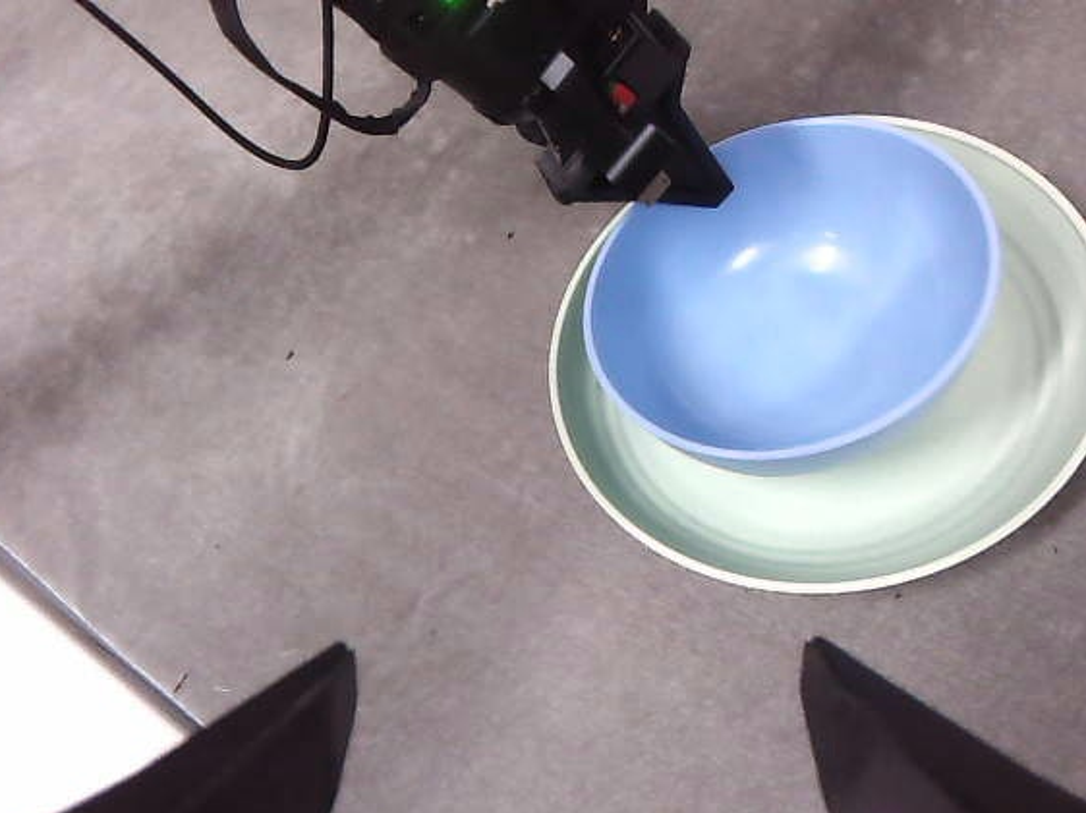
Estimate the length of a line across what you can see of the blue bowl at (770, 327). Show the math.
Physical span ≈ 13.8 cm
Edges: (630, 413), (963, 171)
Apparent span = √((963 − 630)² + (413 − 171)²) = 412 px
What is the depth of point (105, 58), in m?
0.585
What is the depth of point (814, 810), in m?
0.280
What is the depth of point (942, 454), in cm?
31.2
